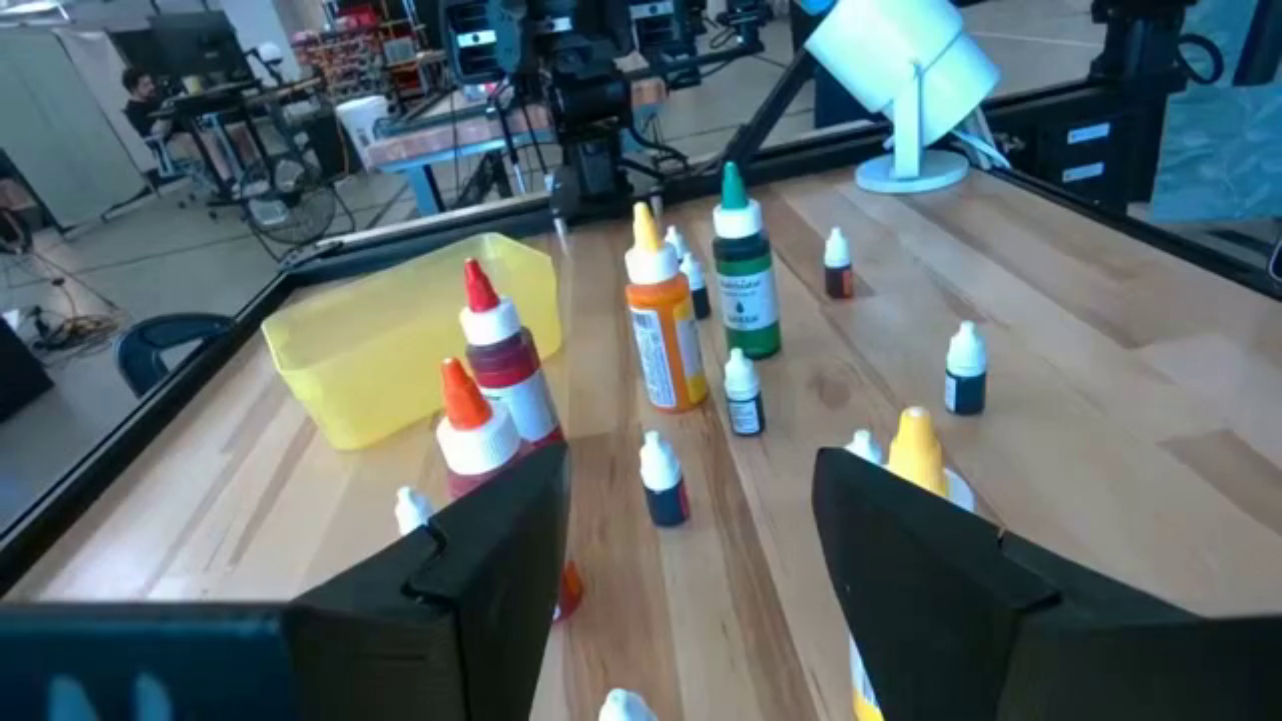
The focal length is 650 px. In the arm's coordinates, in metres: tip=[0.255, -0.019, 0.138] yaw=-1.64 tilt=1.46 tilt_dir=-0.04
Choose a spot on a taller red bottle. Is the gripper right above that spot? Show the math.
Taller red bottle: at (505, 367)
Where the gripper would land: below the picture
Gap right in the picture: about -0.091 m
Gap up in the picture: about 0.184 m
Picture right, in the arm's axes = (cos(yaw), sin(yaw)) = (cos(-1.64), sin(-1.64)) = (-0.069, -0.998)
Picture up, in the arm's axes = (-sin(yaw), cos(yaw)) = (0.998, -0.069)
Move = gap right * picture right + gap up * picture up = -0.091 * (-0.069, -0.998) + 0.184 * (0.998, -0.069) = (0.190, 0.078) m
New position = tip + move = (0.255, -0.019) + (0.190, 0.078) = (0.445, 0.059) m
Length of the move = sqrt(0.190^2 + 0.078^2) = 0.205 m
Lined up (within 0.02 m)? 0.205 >= 0.02, so no
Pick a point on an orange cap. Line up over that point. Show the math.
Orange cap: at (469, 411)
Where the gripper would land: below the picture
Gap right in the picture: about -0.083 m
Gap up in the picture: about 0.111 m
Picture right, in the arm's axes = (cos(yaw), sin(yaw)) = (cos(-1.64), sin(-1.64)) = (-0.069, -0.998)
Picture up, in the arm's axes = (-sin(yaw), cos(yaw)) = (0.998, -0.069)
Move = gap right * picture right + gap up * picture up = -0.083 * (-0.069, -0.998) + 0.111 * (0.998, -0.069) = (0.117, 0.075) m
New position = tip + move = (0.255, -0.019) + (0.117, 0.075) = (0.372, 0.056) m
Length of the move = sqrt(0.117^2 + 0.075^2) = 0.139 m
Lined up to begin with (within 0.02 m)? 0.139 >= 0.02, so no
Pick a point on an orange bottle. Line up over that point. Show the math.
Orange bottle: at (662, 303)
Where the gripper would land: below the picture
Gap right in the picture: about -0.015 m
Gap up in the picture: about 0.237 m
Picture right, in the arm's axes = (cos(yaw), sin(yaw)) = (cos(-1.64), sin(-1.64)) = (-0.069, -0.998)
Picture up, in the arm's axes = (-sin(yaw), cos(yaw)) = (0.998, -0.069)
Move = gap right * picture right + gap up * picture up = -0.015 * (-0.069, -0.998) + 0.237 * (0.998, -0.069) = (0.238, -0.001) m
New position = tip + move = (0.255, -0.019) + (0.238, -0.001) = (0.493, -0.020) m
Length of the move = sqrt(0.238^2 + (-0.001)^2) = 0.238 m
Lined up to begin with (within 0.02 m)? 0.238 >= 0.02, so no
